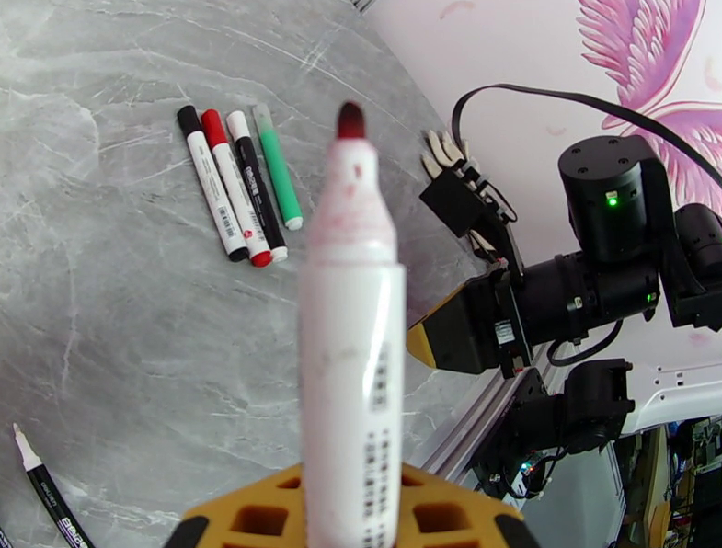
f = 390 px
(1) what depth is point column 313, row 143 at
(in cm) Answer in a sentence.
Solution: Point column 313, row 143 is at a depth of 38 centimetres.
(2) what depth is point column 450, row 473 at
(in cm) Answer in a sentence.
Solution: Point column 450, row 473 is at a depth of 32 centimetres.
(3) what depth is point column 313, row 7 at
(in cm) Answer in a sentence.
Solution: Point column 313, row 7 is at a depth of 52 centimetres.
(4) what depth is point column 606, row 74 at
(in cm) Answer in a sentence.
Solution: Point column 606, row 74 is at a depth of 46 centimetres.
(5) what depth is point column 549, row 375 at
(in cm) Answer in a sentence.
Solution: Point column 549, row 375 is at a depth of 51 centimetres.
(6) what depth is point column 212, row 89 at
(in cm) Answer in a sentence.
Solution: Point column 212, row 89 is at a depth of 32 centimetres.
